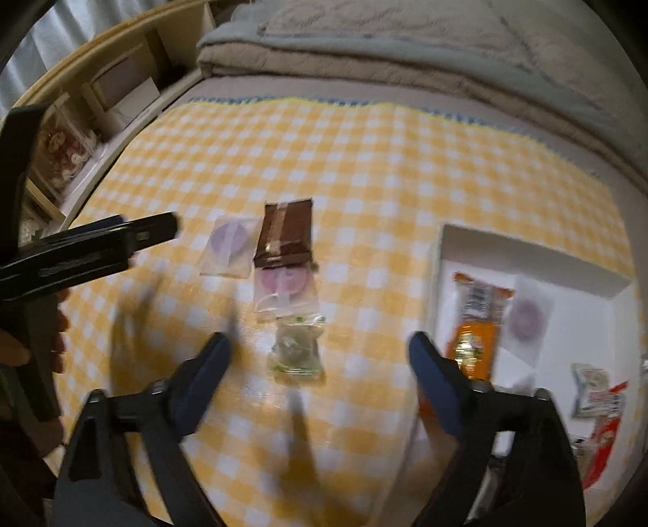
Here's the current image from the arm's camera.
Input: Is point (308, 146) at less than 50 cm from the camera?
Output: yes
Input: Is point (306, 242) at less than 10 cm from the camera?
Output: no
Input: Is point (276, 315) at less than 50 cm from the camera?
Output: yes
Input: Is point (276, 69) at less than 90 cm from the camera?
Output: yes
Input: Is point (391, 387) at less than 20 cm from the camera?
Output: yes
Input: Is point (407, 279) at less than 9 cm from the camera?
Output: no
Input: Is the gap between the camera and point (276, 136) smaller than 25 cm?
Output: no
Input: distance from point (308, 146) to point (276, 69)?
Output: approx. 36.3 cm
